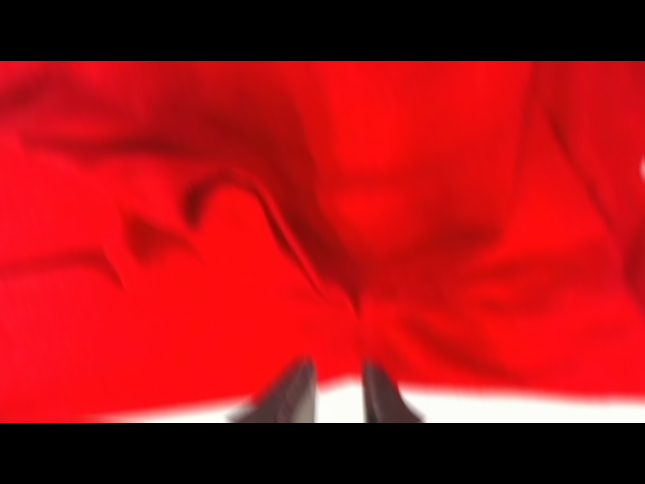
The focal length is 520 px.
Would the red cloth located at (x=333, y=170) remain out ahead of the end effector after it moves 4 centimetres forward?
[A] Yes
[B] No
A

